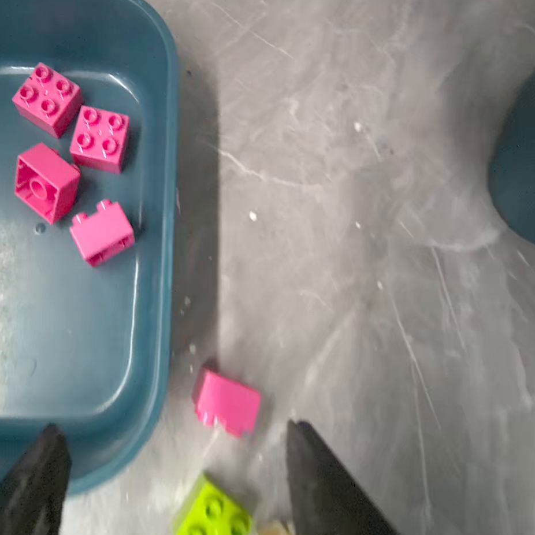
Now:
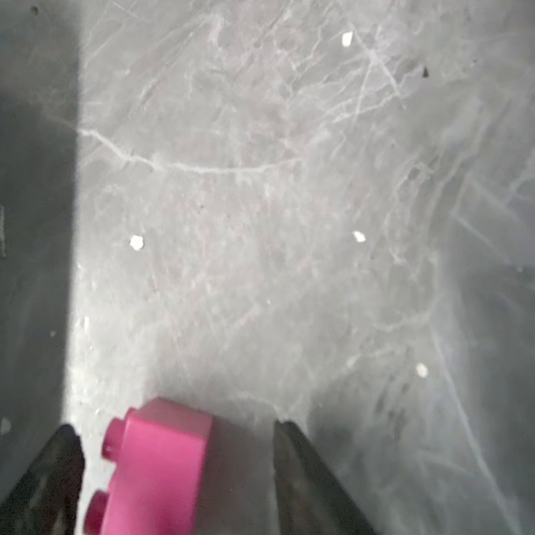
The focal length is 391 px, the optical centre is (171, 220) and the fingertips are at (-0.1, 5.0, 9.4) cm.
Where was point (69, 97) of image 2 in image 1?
[213, 131]
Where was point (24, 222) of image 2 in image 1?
[190, 199]
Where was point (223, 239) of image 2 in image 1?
[296, 219]
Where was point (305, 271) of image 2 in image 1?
[333, 238]
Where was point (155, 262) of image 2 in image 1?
[262, 227]
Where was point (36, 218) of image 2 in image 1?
[197, 197]
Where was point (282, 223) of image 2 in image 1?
[324, 215]
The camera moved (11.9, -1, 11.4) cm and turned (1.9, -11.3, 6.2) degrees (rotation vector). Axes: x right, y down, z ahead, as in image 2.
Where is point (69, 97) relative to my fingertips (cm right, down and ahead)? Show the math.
In image 1: (213, 131)
Lens distortion: small
Without the rotation = (213, 131) rotated by (-1.9, 11.3, -6.2) degrees = (283, 133)
Disparity in x = 283 - 69 = 214 px
Pixels from centre = 283 - 171 = 112 px
Depth = (focal length * move right - pixels from centre * move ahead) / disparity = (391 * 11.9 - 112 * 11.4) / 214 = (4652.9 - 1276.8) / 214 = 3376.1 / 214 = 15.8 cm
Right of the camera: about -4.1 cm
Down from the camera: about -4.6 cm
From the fingertips = (right, down, depth) - fingertips = (-4.1, -4.6, 15.8) - (-0.1, 5.0, 9.4) = (-4.0, -9.6, 6.4) cm
Between the fingers? no
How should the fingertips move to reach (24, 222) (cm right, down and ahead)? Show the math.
In image 1: (190, 199)
Lens distortion: small
Without the rotation = (190, 199) rotated by (-1.9, 11.3, -6.2) degrees = (267, 205)
Disparity in x = 267 - 24 = 243 px
Pixels from centre = 267 - 171 = 96 px
Depth = (focal length * move right - pixels from centre * move ahead) / disparity = (391 * 11.9 - 96 * 11.4) / 243 = (4652.9 - 1094.4) / 243 = 3558.5 / 243 = 14.6 cm
Right of the camera = (x - centre x) * depth / focal length = (24 - 171) * 14.6 / 391 = -5.5 cm
Down from the camera = (y - centre y) * depth / focal length = (222 - 220) * 14.6 / 391 = 0.1 cm
From the fingertips = (right, down, depth) - fingertips = (-5.5, 0.1, 14.6) - (-0.1, 5.0, 9.4) = (-5.4, -4.9, 5.2) cm
Between the fingers? no
